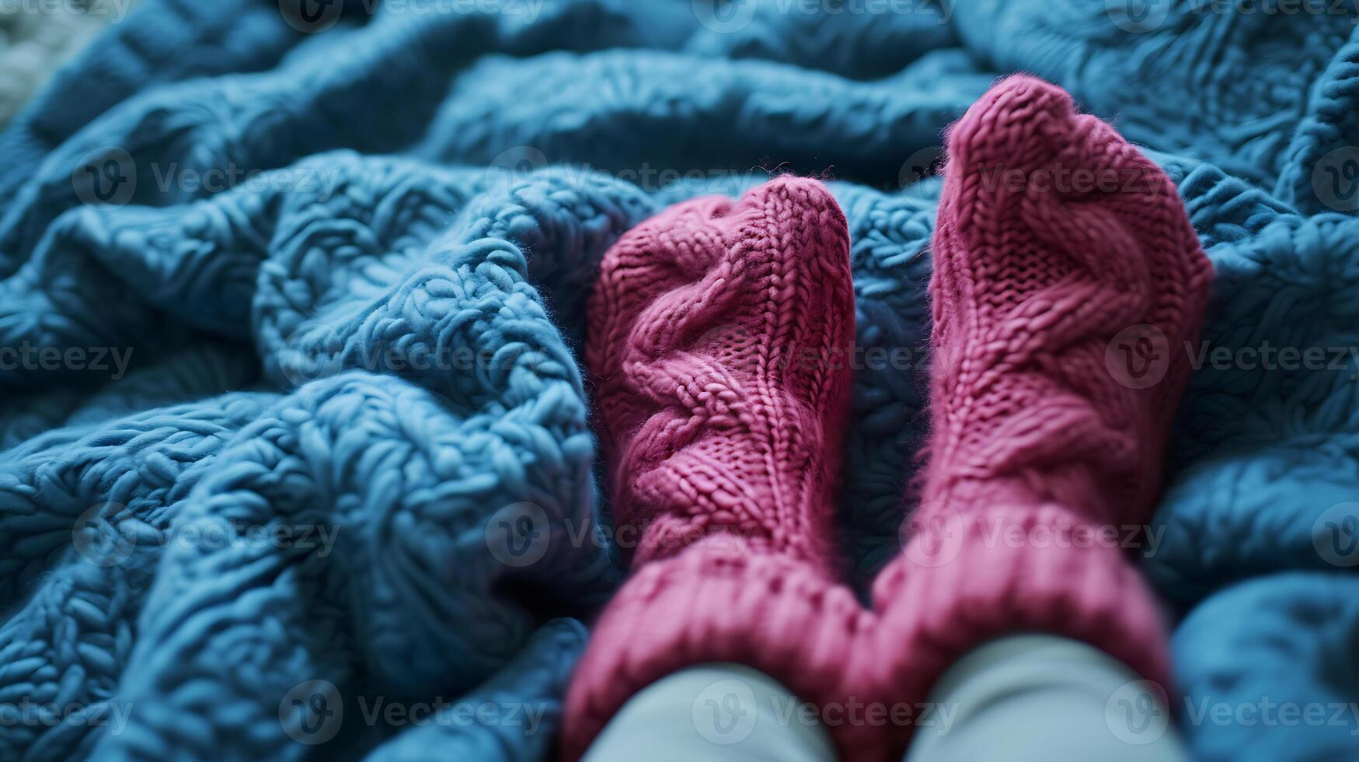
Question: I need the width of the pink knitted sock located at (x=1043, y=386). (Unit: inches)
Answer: 4 inches.

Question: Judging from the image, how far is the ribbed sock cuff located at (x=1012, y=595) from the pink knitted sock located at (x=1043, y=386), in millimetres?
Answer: 101 millimetres.

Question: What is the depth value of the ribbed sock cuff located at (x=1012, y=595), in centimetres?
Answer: 30 centimetres.

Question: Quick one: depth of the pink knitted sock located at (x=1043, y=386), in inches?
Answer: 15 inches.

